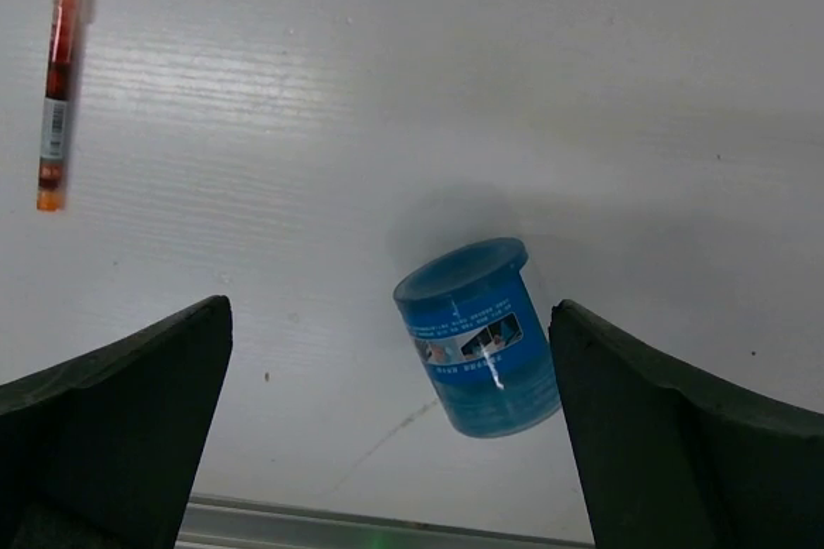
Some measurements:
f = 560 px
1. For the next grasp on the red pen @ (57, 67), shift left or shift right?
left
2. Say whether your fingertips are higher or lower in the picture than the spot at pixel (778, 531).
higher
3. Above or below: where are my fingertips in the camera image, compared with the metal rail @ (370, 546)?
above
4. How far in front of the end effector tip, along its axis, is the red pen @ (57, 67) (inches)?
6.0 inches
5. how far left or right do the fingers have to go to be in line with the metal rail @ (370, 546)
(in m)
0.018 meters to the left
